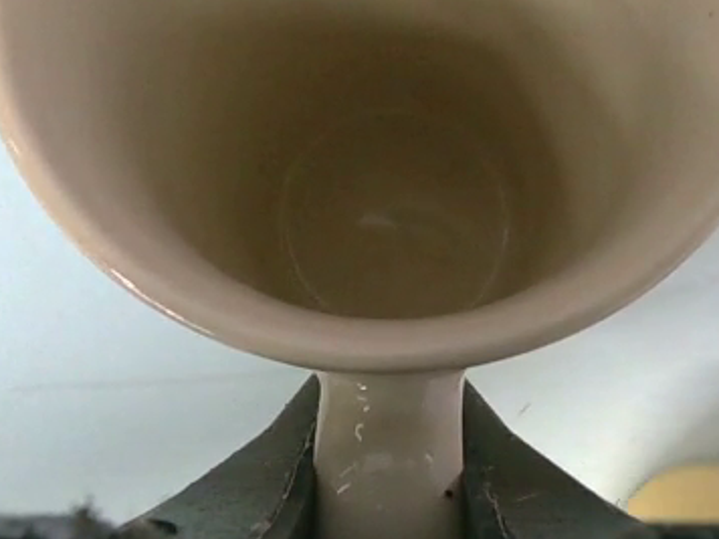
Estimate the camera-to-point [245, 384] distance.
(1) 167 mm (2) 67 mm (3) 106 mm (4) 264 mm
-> 4
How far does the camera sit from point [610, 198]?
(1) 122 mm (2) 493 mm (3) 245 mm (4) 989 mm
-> 1
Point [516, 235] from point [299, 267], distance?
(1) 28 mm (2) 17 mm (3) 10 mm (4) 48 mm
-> 4
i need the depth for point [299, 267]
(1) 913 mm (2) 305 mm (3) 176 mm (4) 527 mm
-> 3
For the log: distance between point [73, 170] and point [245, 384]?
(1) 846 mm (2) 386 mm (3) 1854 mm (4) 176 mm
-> 4
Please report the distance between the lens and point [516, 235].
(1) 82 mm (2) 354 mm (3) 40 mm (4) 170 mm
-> 4
